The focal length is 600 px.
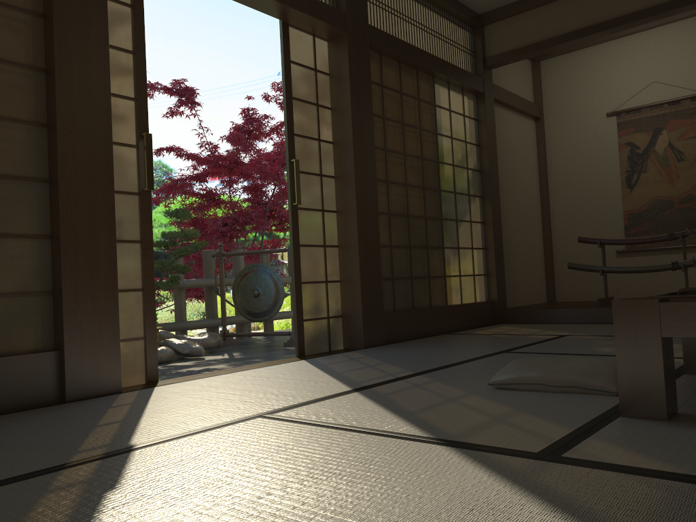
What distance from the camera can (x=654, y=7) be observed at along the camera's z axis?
4.86 meters

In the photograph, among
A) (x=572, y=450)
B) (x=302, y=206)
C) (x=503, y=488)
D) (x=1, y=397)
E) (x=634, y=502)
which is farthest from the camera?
(x=302, y=206)

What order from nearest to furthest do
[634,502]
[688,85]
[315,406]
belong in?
[634,502], [315,406], [688,85]

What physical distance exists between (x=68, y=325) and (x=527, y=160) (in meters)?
5.32

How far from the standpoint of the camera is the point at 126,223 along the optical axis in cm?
308

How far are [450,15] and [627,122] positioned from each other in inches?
88.5

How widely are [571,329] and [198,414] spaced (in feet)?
11.1

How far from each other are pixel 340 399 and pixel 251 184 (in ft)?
21.4

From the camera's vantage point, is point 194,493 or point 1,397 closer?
point 194,493

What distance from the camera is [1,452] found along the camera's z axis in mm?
1773

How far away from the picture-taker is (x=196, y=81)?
1045 cm

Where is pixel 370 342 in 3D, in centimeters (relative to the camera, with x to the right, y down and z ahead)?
(15, 57, 421)

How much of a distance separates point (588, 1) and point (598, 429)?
470 cm

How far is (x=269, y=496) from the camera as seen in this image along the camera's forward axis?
1273 mm

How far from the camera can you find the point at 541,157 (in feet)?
22.4

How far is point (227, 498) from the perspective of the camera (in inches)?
50.2

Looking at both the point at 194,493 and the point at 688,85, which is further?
the point at 688,85

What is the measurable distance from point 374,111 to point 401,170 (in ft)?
1.72

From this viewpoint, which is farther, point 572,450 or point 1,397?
point 1,397

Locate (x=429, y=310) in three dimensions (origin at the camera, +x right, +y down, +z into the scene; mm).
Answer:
(659, 405, 4888)

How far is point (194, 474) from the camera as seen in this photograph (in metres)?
1.45

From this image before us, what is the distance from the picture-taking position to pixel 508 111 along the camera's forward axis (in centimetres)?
636

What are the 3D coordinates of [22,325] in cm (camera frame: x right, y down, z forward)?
(-139, 27, 257)
